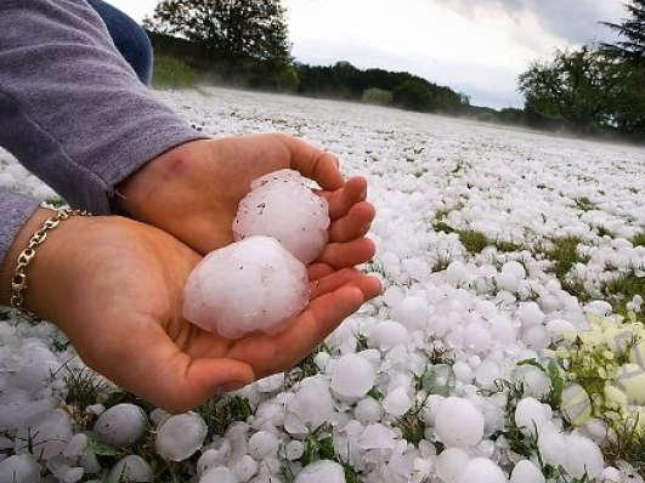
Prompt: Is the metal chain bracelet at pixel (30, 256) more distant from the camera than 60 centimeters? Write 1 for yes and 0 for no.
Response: 0

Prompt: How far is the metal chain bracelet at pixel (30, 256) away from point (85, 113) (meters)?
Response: 0.140 meters

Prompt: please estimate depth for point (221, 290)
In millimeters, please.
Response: 360 millimeters

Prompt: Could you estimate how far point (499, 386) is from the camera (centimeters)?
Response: 47.7 centimeters

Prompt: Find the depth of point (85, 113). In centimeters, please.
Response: 44.2 centimeters

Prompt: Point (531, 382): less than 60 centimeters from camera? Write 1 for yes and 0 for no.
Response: 1

